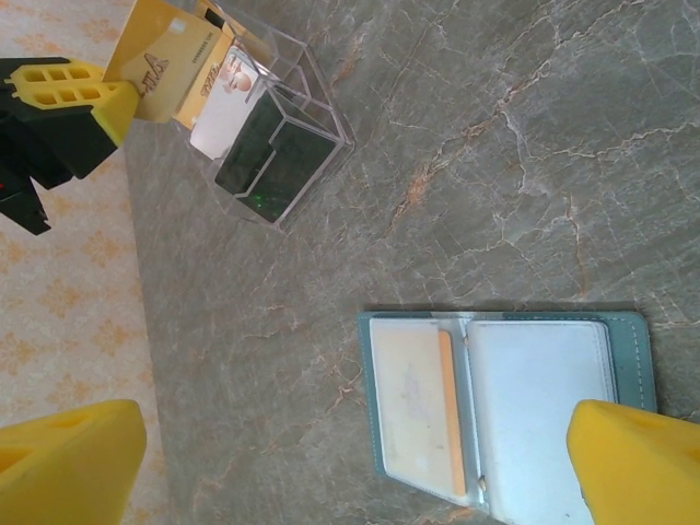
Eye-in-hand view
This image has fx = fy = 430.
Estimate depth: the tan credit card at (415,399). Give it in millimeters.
237 mm.
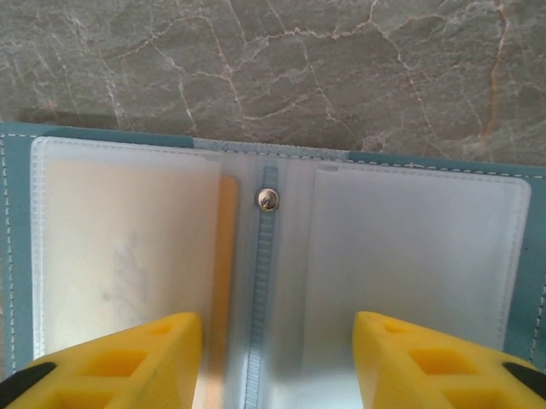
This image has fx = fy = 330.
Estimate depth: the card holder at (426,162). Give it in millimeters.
90 mm.
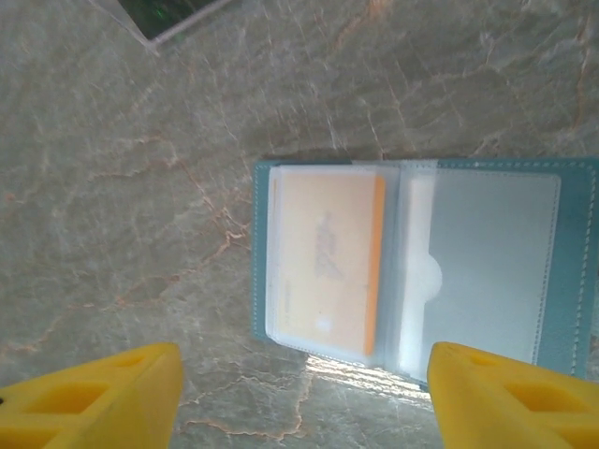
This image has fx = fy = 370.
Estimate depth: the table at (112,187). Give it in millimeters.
276 mm.
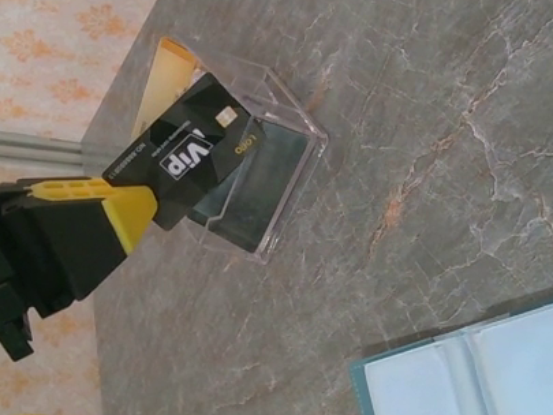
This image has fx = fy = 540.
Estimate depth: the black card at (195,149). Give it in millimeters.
322 mm.
